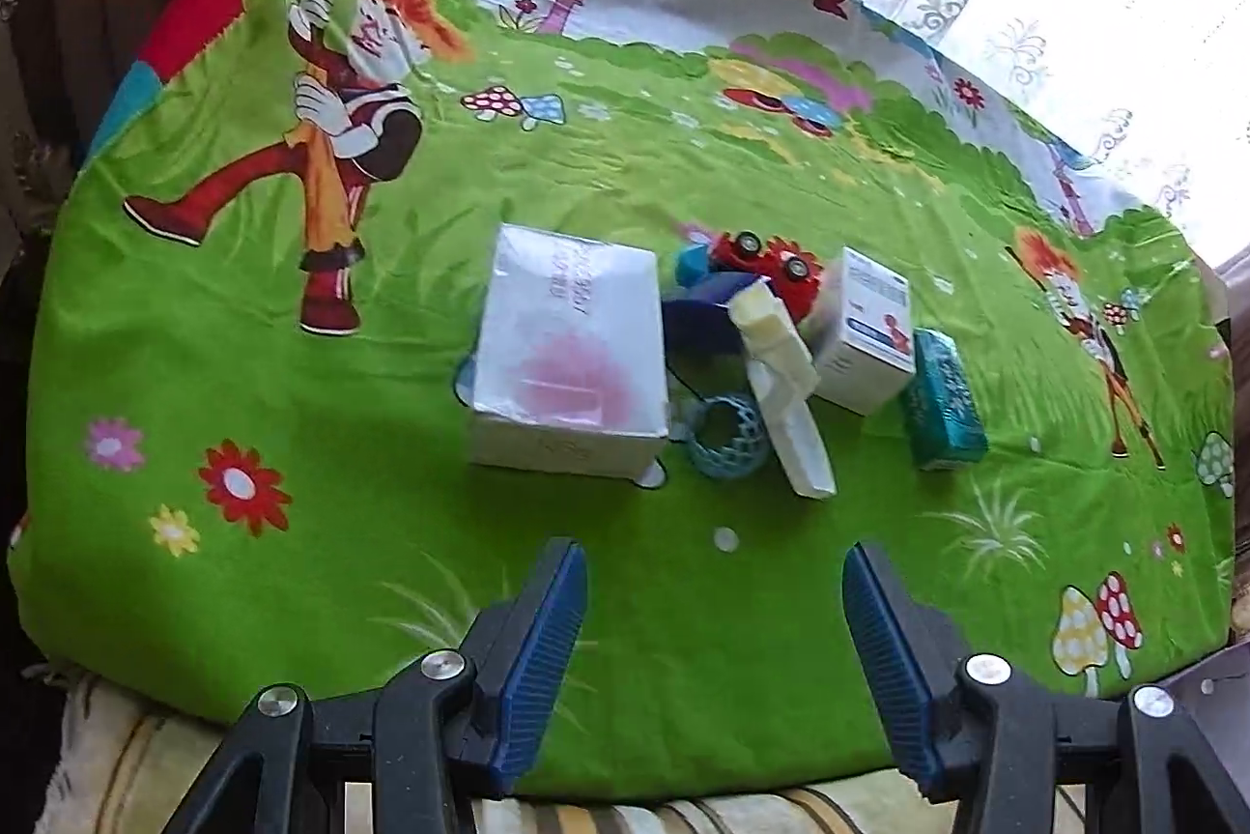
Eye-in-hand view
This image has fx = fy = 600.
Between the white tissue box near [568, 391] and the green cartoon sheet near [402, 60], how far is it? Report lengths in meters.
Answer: Approx. 0.251 m
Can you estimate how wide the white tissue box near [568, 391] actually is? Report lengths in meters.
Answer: Approx. 0.065 m
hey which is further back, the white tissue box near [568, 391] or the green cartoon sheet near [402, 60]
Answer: The green cartoon sheet
